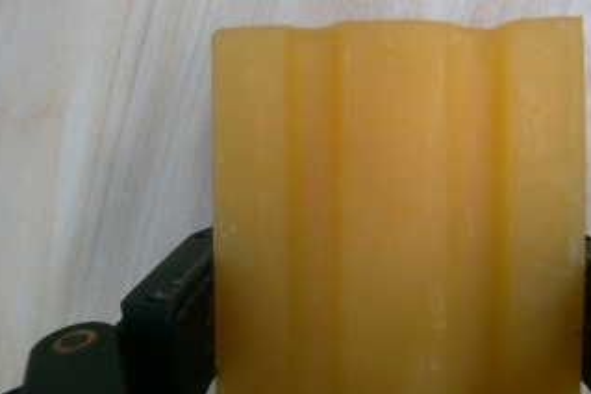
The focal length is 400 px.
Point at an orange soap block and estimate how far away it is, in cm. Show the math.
Location: (401, 124)
Edge pixels: (215, 231), (584, 231)
Span in the image = 584 - 215 = 369 px
Real span ≈ 6.6 cm
Distance = focal length * real span / span in the image = 400 * 6.6 / 369 = 7.2 cm
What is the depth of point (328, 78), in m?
0.07
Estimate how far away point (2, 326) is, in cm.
11.5
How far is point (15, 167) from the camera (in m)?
0.11
